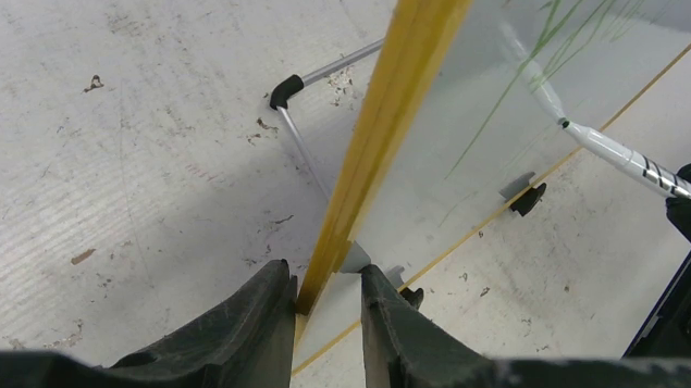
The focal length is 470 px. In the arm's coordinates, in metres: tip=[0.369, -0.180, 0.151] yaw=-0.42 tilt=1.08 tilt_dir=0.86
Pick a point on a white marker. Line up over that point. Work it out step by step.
White marker: at (624, 158)
Going straight down, the gripper lands at: (220, 274)
Gap right in the image ≈ 0.122 m
Gap up in the image ≈ 0.047 m
Image right, in the arm's axes = (cos(yaw), sin(yaw)) = (cos(-0.42), sin(-0.42)) = (0.913, -0.408)
Image up, in the arm's axes = (-sin(yaw), cos(yaw)) = (0.408, 0.913)
Move = gap right × image right + gap up × image up = 0.122 × (0.913, -0.408) + 0.047 × (0.408, 0.913) = (0.131, -0.007) m
New position = tip + move = (0.369, -0.180) + (0.131, -0.007) = (0.500, -0.187) m
Length of the move = √(0.131² + (-0.007)²) = 0.131 m
Lined up already (within 0.02 m)? 0.131 ≥ 0.02, so no
